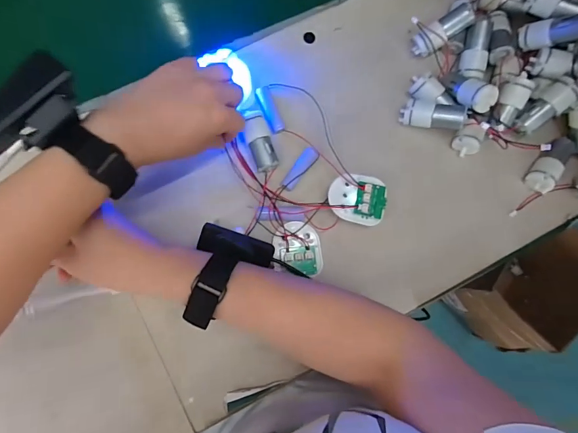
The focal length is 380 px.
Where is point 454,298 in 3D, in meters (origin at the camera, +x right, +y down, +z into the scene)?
(0.441, 0.220, 1.036)

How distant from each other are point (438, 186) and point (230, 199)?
24.5 cm

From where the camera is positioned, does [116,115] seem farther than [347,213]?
No

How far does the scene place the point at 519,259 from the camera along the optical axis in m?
1.195

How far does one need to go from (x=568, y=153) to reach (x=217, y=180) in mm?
375

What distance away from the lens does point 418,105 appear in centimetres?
40.3

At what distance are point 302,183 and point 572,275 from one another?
3.303ft

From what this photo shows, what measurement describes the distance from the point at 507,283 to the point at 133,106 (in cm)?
130.4

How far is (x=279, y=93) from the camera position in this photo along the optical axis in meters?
0.400

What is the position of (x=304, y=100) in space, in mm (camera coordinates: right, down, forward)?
(15, -122, 397)

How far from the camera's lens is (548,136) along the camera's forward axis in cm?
44.7

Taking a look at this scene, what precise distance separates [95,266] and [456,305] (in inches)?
39.03

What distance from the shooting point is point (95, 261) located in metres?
0.291

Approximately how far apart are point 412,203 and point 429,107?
0.126 m

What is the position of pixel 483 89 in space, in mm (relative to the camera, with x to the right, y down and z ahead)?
(189, -125, 381)

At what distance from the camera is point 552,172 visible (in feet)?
1.346

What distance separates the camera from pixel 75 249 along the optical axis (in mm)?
283

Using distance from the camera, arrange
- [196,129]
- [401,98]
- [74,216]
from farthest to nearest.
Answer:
[401,98] > [196,129] > [74,216]

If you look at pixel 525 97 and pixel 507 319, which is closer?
pixel 525 97

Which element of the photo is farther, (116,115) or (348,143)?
(348,143)

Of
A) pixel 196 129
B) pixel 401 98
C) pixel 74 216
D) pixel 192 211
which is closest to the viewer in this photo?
pixel 74 216

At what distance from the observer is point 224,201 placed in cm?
38.5

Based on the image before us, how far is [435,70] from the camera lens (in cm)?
42.8
